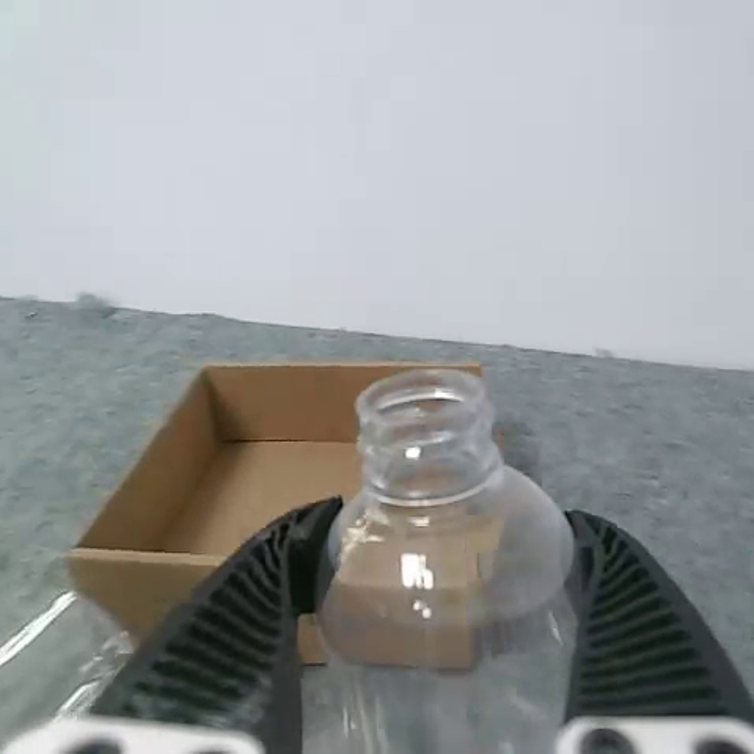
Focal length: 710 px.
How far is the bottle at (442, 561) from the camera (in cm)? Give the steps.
Physical size ~ 4.0 cm
Opposite edges: (322, 561), (572, 561)
Apparent size = 572 - 322 = 250 px
Distance = focal length * physical size / apparent size = 710 * 4.0 / 250 = 11.4 cm
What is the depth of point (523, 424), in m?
0.426
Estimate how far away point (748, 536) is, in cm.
34.3
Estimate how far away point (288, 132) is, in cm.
47.2
